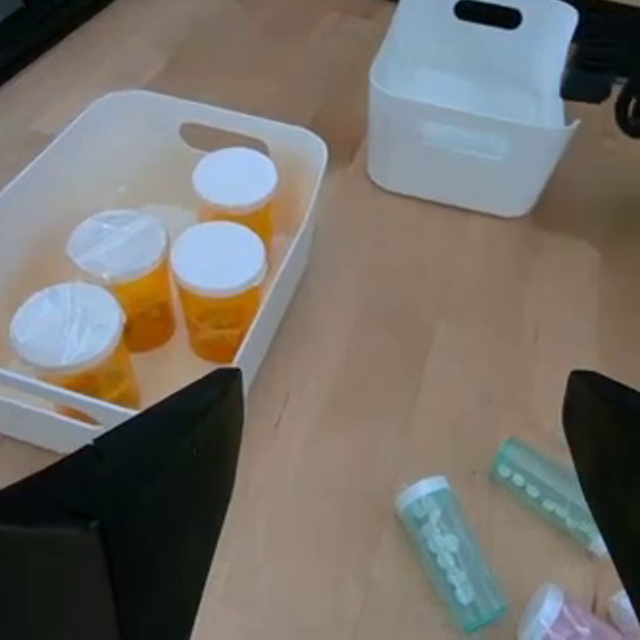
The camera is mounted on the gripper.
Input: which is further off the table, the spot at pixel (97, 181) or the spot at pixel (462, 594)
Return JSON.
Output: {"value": "spot at pixel (97, 181)"}
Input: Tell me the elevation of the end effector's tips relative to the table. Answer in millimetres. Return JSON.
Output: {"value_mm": 191}
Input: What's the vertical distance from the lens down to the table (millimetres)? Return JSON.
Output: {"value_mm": 285}
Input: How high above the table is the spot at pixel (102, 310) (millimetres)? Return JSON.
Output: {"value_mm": 72}
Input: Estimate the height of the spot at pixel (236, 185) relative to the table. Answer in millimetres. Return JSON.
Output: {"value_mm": 72}
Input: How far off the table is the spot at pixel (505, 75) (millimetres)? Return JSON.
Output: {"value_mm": 31}
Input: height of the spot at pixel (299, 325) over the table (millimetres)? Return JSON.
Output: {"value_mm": 0}
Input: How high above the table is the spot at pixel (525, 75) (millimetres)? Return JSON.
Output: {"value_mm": 35}
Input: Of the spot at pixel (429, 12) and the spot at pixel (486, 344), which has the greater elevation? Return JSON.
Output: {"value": "spot at pixel (429, 12)"}
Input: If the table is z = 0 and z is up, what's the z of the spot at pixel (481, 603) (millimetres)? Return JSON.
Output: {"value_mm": 17}
